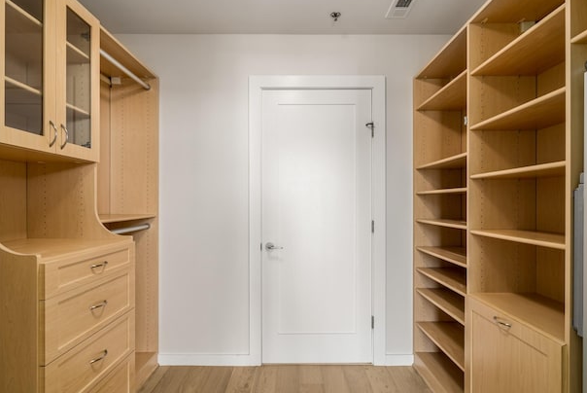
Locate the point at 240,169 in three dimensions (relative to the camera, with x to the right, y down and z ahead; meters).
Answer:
(-0.42, -0.21, 2.72)

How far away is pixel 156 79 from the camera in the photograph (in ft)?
8.83

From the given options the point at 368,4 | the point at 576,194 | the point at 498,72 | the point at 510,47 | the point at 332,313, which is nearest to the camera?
the point at 576,194

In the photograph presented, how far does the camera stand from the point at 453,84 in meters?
2.10

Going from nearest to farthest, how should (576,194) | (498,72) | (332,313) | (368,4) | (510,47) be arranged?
1. (576,194)
2. (510,47)
3. (498,72)
4. (368,4)
5. (332,313)

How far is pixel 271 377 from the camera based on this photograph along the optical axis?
2.50 metres

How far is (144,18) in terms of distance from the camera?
2.48m

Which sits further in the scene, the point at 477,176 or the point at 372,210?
the point at 372,210

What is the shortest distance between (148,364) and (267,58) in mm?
2500

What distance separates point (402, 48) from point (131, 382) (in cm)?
298

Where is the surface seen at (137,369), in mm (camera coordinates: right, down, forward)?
(-1109, 1227, 2427)

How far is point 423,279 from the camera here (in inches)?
106

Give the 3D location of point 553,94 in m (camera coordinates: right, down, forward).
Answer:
(0.99, -0.39, 1.29)

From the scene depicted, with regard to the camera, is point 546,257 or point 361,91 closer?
point 546,257

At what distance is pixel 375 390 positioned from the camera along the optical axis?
7.70 ft

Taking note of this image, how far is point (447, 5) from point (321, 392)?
2771mm

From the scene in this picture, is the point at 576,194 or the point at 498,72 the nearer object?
the point at 576,194

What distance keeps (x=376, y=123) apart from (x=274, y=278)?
1.49m

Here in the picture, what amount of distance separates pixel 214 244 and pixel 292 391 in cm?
120

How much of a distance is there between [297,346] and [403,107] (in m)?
2.09

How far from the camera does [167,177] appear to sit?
2.72m

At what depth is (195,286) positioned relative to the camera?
271 cm

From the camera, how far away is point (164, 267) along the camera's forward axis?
2.72 m
